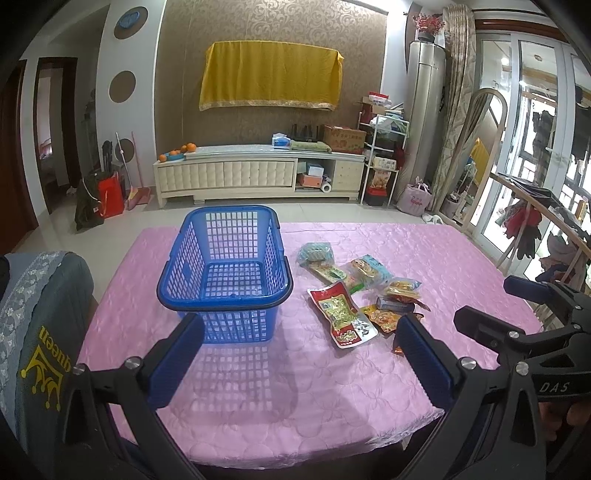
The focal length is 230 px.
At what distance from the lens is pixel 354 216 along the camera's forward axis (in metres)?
1.730

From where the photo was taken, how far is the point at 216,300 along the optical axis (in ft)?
0.801

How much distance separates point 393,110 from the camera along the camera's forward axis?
1.566 metres

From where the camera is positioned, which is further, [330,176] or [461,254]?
[330,176]

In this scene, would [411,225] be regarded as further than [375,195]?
No

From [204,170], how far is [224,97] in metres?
0.641

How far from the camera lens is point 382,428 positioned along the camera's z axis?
0.738 ft

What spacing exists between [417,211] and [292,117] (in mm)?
1403

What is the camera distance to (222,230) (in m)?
0.460

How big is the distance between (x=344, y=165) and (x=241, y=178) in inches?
33.06

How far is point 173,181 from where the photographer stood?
1510 millimetres

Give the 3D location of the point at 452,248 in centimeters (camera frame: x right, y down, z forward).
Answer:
(52.5, 0.2, 64.6)

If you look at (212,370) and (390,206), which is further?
(390,206)

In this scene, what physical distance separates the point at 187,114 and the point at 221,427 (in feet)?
6.826

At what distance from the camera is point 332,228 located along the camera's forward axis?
0.664m

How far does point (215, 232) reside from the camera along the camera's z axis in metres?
0.458

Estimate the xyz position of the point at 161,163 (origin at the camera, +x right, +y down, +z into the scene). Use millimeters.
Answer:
(-1041, -640, 1394)

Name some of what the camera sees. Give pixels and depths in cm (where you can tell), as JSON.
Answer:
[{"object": "table", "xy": [425, 255], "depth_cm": 59.5}, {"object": "blue basket", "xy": [222, 292]}]
